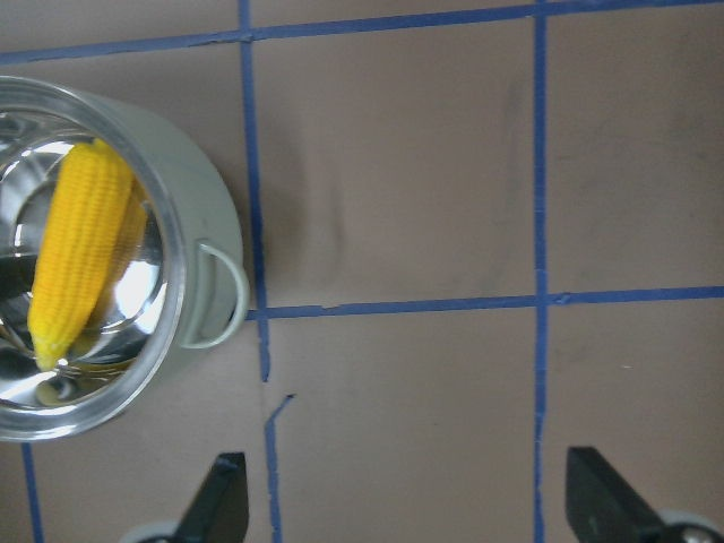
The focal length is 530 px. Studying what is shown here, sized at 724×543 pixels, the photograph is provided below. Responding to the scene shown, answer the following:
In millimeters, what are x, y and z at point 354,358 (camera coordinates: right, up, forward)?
(-8, -75, 468)

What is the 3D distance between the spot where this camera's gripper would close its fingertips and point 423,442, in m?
0.331

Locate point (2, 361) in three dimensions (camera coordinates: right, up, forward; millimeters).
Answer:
(-275, -67, 399)

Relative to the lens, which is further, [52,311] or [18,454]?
[18,454]

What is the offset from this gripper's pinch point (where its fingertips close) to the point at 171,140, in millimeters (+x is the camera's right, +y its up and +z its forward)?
(-146, 150, 205)

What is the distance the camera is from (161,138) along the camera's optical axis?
1.154 feet

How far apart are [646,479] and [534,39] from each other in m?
0.391

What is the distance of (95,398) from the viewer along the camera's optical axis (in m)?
0.345

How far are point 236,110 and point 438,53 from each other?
0.174 m

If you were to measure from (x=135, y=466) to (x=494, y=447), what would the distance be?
336 millimetres

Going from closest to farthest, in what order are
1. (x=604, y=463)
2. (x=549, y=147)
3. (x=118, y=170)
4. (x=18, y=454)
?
(x=604, y=463)
(x=118, y=170)
(x=549, y=147)
(x=18, y=454)

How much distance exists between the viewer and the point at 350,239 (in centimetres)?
45.3

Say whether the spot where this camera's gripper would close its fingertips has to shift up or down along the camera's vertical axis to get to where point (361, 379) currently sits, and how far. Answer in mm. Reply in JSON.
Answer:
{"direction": "down", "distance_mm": 37}

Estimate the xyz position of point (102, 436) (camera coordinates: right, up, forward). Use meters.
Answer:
(-0.246, -0.153, 0.494)

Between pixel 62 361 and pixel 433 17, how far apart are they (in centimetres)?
39.7

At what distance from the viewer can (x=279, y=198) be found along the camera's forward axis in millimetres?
452

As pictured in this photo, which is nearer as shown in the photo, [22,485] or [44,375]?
[44,375]

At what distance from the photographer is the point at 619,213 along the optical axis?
43.6 cm

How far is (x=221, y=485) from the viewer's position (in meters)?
0.126

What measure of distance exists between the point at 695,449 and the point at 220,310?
1.387 ft

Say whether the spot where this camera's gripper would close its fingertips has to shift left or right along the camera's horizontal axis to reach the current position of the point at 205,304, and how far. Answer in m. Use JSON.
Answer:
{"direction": "left", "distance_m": 0.117}

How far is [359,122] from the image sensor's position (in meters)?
0.439

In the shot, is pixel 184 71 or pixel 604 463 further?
pixel 184 71

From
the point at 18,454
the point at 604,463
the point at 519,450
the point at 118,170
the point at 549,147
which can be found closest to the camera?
the point at 604,463

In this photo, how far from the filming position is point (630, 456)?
0.464 meters

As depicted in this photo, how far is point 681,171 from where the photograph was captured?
0.428 meters

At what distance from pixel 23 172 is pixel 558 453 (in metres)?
0.510
